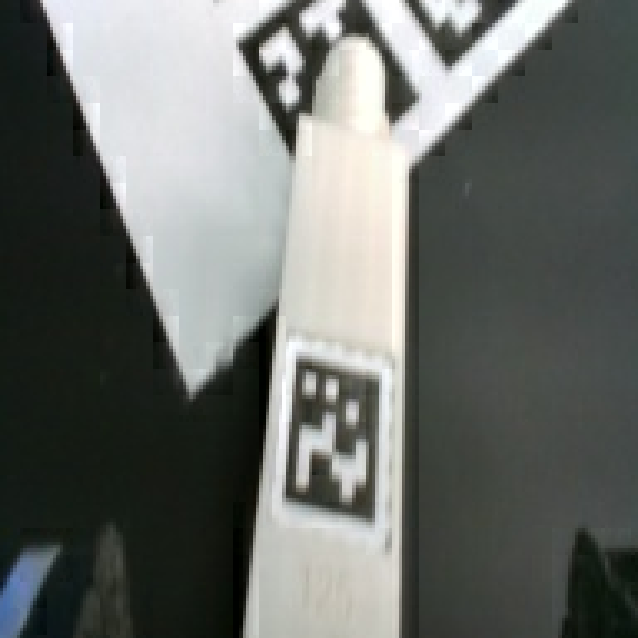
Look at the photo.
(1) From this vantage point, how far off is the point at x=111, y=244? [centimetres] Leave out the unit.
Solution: 15.9
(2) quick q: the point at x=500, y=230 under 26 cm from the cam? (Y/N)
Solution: Y
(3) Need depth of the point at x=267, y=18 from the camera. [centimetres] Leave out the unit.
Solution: 19.0
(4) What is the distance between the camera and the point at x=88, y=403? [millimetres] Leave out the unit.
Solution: 143
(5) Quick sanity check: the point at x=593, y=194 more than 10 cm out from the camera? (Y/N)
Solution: Y
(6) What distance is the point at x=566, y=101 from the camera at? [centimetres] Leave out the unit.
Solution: 19.0
